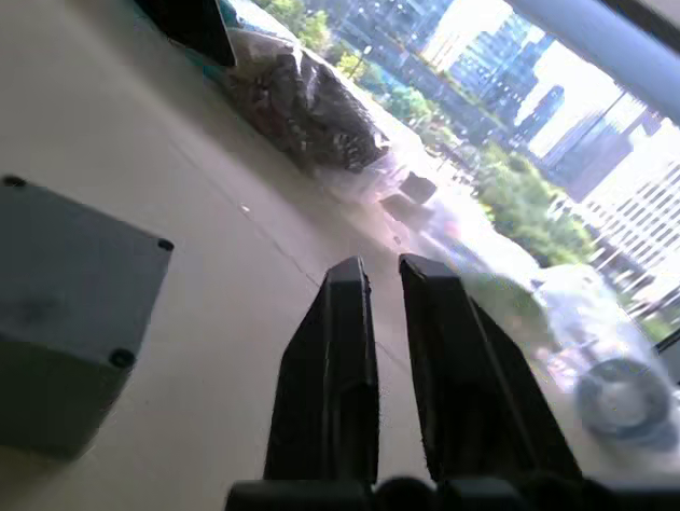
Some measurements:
[request] What distance separates the spot at pixel (229, 485) from the camera? Report lengths in mm.
[reply] 129 mm
[request] Distance from camera to the spot at pixel (454, 329): does it exceed 100 mm? (Y/N)
[reply] N
[request] When you look at this photo, can you tell me which of the two, the spot at pixel (226, 93) or the spot at pixel (302, 342), is positioned farther away from the camera that took it?
[reply] the spot at pixel (226, 93)
